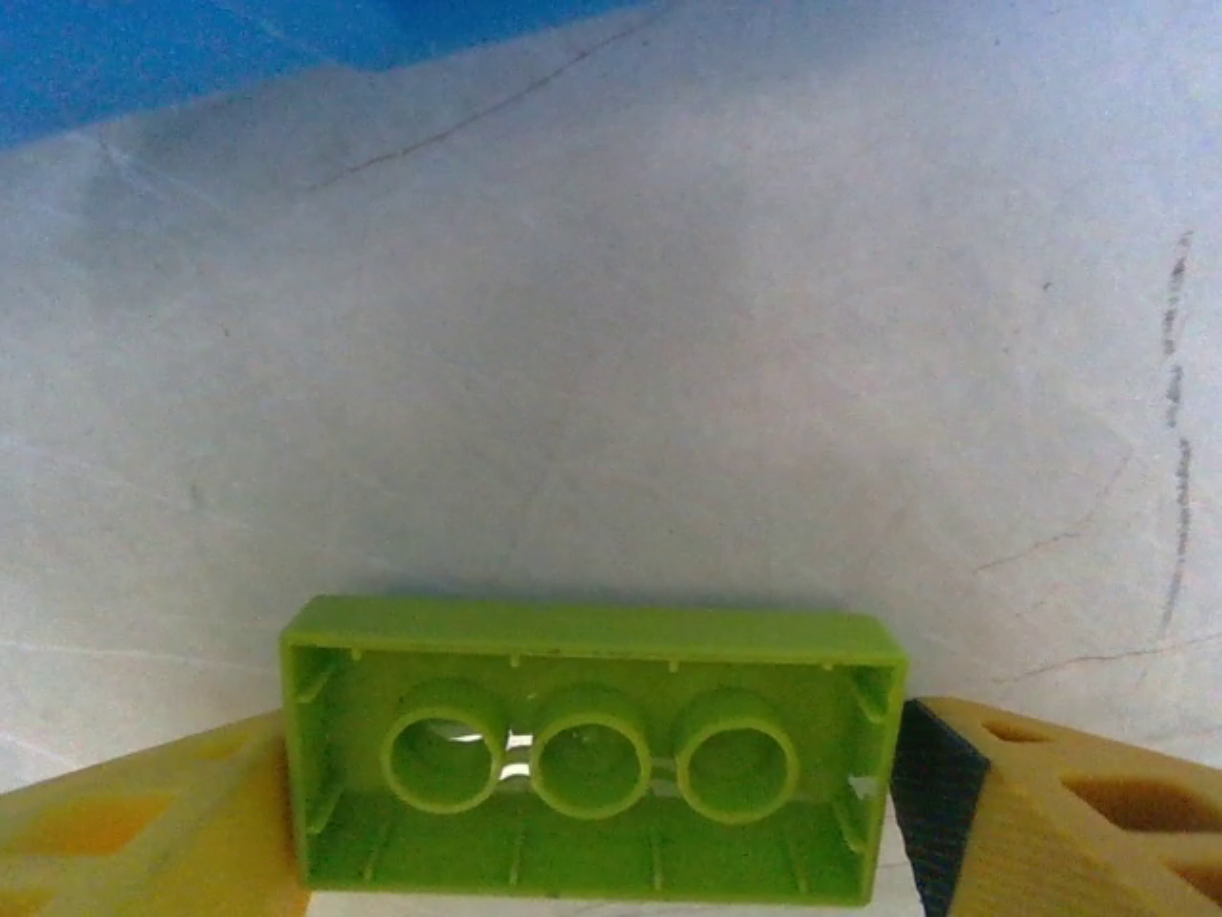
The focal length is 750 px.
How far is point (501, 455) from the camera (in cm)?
8.4
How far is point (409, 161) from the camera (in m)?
0.076
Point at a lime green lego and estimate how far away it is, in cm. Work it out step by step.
Position in the image: (485, 746)
Edges: (289, 741), (890, 761)
Span in pixels = √((890 − 289)² + (761 − 741)²) = 601 px
Physical span ≈ 6.4 cm
Distance = focal length × physical span / span in pixels = 750 × 6.4 / 601 = 8.0 cm
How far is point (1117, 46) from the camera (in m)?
0.073
